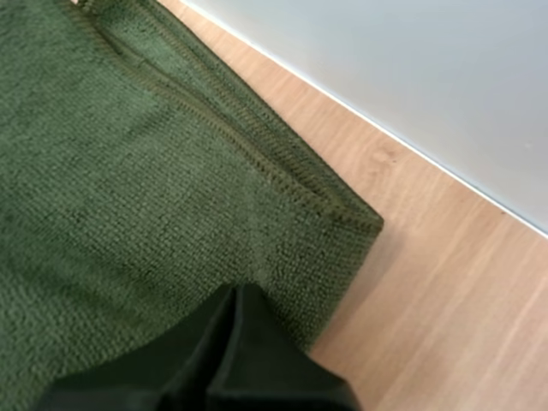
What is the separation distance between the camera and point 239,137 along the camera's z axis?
12.9cm

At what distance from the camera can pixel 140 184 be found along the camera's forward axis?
0.425 ft

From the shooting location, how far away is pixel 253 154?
0.415 feet

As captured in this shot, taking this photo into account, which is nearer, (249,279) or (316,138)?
(249,279)

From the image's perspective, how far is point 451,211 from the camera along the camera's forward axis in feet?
0.414

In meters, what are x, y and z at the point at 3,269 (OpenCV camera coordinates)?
(-0.104, 0.023, 0.125)

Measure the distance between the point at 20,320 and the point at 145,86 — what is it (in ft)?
0.336

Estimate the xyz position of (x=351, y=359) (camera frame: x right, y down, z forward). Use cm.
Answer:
(2.5, 5.2, 11.3)

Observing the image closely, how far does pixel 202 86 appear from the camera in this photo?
0.460 feet

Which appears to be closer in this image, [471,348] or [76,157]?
[471,348]

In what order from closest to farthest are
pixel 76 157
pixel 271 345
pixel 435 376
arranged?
pixel 271 345 → pixel 435 376 → pixel 76 157

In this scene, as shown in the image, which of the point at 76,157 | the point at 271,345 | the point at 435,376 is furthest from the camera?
the point at 76,157

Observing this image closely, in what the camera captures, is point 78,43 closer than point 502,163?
No

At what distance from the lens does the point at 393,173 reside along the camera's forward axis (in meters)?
0.134

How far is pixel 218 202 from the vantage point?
0.409 ft

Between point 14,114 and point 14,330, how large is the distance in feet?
0.295

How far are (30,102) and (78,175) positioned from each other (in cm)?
4.4

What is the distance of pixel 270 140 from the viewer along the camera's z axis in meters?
0.129

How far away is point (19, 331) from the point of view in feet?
0.388

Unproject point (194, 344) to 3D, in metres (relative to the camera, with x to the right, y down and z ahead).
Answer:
(-0.018, 0.029, 0.071)

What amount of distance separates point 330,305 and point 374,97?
0.291ft

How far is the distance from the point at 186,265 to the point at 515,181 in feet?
0.410

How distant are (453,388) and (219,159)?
11.6 centimetres
